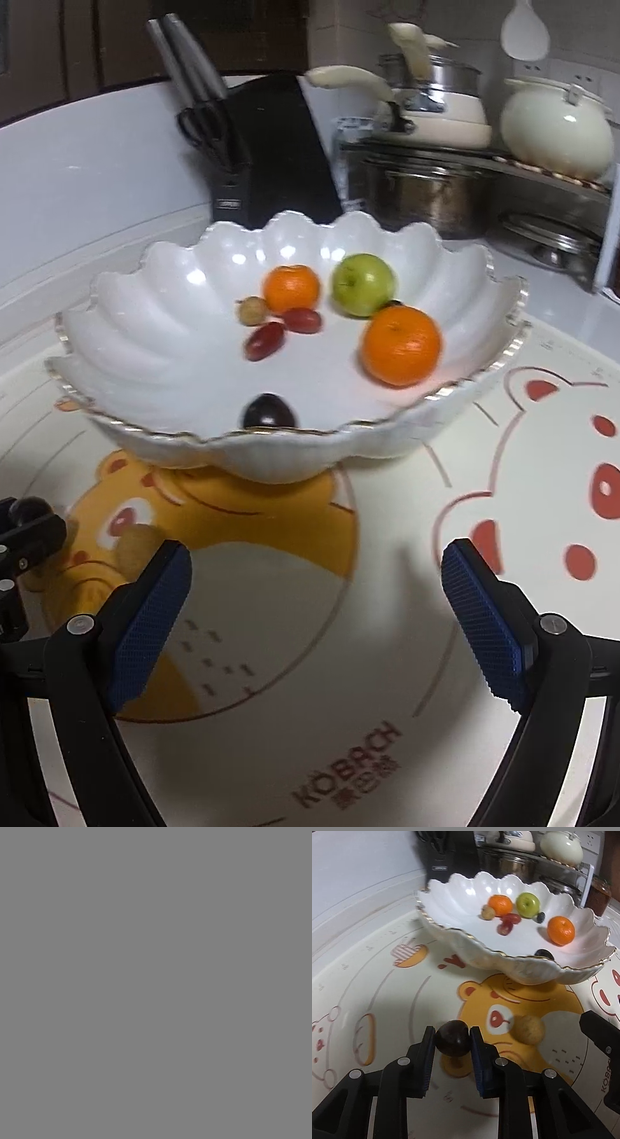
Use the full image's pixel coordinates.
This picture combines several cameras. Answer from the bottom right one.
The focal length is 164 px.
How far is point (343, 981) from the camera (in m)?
0.188
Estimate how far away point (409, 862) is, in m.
0.326
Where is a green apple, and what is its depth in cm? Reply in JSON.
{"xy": [527, 904], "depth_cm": 23.5}
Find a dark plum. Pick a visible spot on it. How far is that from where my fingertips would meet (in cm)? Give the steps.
Where the fingertips would meet: pixel (451, 1032), depth: about 13.1 cm
Dark plum: pixel (453, 1040), depth: about 10.8 cm
Forward = object depth - fingertip depth = 10.8 - 13.1 = -2.3 cm
Right of the fingertips: about 0.1 cm
Down from the fingertips: about 0.0 cm
Total distance = sqrt(forward^2 + right^2 + down^2) = sqrt((-2.3)^2 + 0.1^2 + 0.0^2) = 2.3 cm
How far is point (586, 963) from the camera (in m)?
0.145
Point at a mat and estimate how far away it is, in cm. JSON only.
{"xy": [348, 995], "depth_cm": 17.3}
